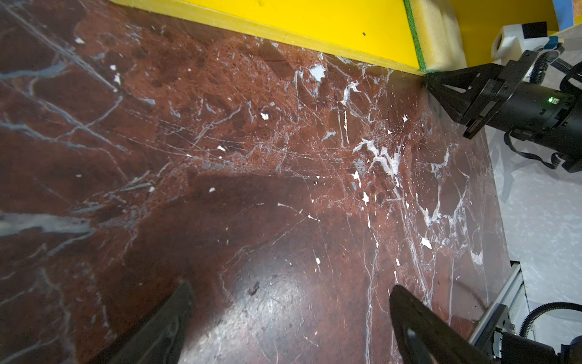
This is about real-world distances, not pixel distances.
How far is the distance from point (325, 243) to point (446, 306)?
0.239 meters

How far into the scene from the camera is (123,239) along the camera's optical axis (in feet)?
0.328

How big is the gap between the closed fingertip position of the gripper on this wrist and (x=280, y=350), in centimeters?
7.2

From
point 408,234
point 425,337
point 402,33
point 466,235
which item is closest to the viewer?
point 425,337

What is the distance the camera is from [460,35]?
14.16 inches

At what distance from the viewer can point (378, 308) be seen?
19.9 centimetres

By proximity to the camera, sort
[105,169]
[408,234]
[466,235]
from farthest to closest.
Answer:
[466,235] > [408,234] > [105,169]

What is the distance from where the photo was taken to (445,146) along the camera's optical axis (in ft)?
1.137

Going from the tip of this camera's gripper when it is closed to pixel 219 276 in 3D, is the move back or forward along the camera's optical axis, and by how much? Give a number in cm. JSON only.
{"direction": "forward", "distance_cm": 2.8}

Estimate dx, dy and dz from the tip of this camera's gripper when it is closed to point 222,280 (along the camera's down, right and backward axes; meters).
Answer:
(0.005, -0.040, -0.029)

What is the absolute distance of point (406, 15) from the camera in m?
0.294

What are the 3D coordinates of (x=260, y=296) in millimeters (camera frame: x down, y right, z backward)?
(71, -19, -135)

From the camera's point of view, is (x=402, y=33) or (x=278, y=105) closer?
(x=278, y=105)

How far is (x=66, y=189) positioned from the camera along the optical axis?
0.300ft

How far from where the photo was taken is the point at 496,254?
43.6 centimetres

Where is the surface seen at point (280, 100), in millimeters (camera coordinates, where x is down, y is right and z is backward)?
(-60, -8, -164)

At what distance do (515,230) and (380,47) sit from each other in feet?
2.031

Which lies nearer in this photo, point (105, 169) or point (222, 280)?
point (105, 169)

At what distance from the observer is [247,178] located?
140mm

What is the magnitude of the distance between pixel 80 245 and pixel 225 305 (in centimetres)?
7.6

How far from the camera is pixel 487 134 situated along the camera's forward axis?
553mm

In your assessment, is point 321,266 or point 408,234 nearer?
point 321,266

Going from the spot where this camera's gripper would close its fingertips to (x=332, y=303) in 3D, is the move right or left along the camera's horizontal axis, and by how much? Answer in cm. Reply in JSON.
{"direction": "right", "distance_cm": 3.6}

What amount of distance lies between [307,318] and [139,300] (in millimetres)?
110

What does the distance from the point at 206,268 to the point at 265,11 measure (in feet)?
0.562

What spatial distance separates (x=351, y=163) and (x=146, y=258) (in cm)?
17.6

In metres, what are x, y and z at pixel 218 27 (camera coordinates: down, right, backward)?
(-0.100, -0.050, -0.142)
